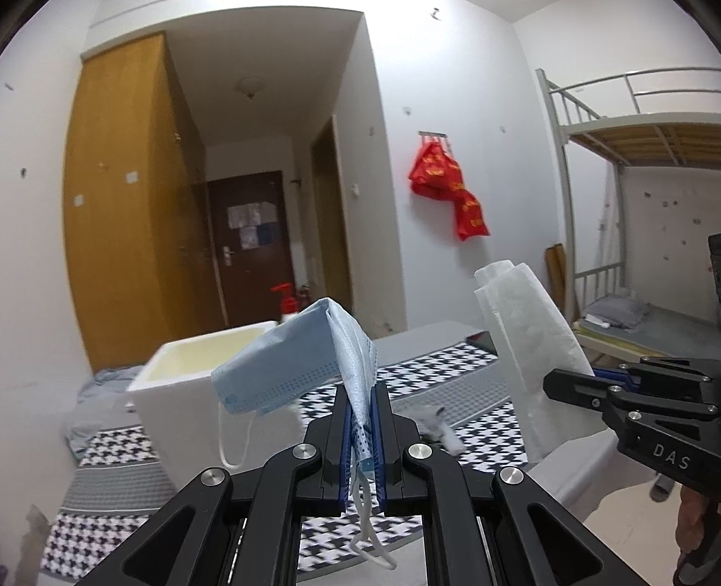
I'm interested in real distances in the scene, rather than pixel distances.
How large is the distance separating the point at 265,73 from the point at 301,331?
2.738 metres

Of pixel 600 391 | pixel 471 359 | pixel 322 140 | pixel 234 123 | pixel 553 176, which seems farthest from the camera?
pixel 234 123

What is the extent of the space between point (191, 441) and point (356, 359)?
245 millimetres

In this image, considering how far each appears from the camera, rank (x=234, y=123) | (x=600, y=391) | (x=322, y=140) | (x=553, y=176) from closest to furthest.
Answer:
(x=600, y=391), (x=553, y=176), (x=322, y=140), (x=234, y=123)

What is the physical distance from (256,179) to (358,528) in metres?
4.089

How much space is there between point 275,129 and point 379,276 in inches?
109.62

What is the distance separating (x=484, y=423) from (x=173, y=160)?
2.295 metres

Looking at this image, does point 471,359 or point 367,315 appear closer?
point 471,359

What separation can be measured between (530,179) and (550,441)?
2330 millimetres

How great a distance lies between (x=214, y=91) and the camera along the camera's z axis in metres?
2.010

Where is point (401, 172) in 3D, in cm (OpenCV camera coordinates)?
(22.1, -65.7, 151.7)

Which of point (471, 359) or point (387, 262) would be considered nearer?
point (471, 359)

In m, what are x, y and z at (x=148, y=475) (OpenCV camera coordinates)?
(-0.306, 0.253, 0.283)

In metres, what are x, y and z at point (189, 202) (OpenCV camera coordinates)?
(-1.500, -0.825, 2.233)

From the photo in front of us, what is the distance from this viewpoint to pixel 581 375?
128 mm

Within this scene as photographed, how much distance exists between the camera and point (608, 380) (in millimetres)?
113

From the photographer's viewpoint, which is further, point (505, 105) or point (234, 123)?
point (234, 123)

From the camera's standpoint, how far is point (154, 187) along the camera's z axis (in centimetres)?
123.7

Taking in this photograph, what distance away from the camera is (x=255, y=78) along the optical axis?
1.980m

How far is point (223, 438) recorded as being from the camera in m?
0.254

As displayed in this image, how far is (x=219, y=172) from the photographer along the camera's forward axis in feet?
11.286

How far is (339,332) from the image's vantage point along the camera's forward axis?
0.409 feet

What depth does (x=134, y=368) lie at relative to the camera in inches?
46.49
